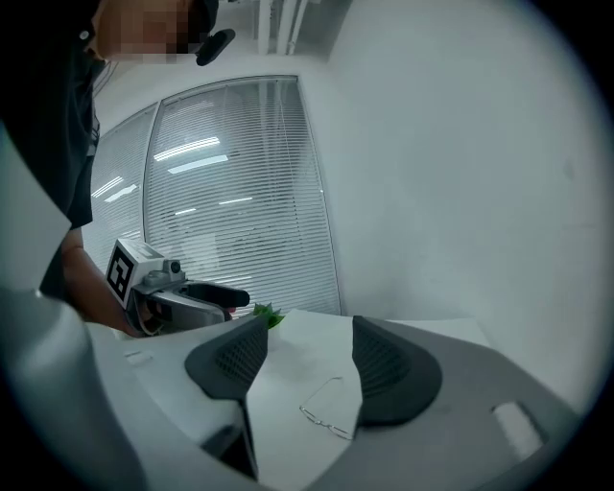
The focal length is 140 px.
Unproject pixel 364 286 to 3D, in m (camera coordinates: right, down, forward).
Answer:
(0.326, 0.233, 0.784)

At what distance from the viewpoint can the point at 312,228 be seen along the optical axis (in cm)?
80.6

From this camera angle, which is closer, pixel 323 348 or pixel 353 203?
pixel 323 348

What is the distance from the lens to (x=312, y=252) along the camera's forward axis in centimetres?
80.7

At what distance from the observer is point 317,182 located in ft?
2.667

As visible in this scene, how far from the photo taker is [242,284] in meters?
0.729

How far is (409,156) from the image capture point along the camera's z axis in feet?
1.687

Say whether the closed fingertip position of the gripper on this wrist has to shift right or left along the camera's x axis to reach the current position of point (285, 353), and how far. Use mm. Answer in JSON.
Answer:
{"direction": "left", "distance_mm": 66}

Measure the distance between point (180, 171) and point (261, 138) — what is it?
20.53 inches

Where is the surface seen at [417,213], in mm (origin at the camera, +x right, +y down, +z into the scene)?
(490, -143, 545)

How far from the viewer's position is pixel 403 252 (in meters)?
0.617

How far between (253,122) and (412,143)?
0.898 metres

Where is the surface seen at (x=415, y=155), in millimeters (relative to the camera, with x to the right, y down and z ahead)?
(470, -389, 481)

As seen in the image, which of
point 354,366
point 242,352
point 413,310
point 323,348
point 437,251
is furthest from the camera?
point 413,310

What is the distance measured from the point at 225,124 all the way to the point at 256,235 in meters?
0.758

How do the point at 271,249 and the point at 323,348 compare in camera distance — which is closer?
the point at 323,348

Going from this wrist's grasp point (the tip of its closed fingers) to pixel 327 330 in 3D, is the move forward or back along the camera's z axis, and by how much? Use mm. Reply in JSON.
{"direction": "forward", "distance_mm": 412}

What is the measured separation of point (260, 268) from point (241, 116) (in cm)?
97.7

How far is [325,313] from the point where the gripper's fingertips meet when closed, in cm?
81.1

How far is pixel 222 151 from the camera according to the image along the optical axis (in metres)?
0.690

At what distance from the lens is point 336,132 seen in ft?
2.592

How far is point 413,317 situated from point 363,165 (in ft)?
2.790

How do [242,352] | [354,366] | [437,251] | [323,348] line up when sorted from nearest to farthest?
1. [242,352]
2. [354,366]
3. [323,348]
4. [437,251]

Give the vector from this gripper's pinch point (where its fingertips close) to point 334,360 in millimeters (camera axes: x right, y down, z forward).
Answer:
(88, 286, 255)

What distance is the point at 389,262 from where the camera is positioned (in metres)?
0.667

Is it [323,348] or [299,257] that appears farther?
[299,257]

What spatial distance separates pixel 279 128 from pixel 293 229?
66.1 cm
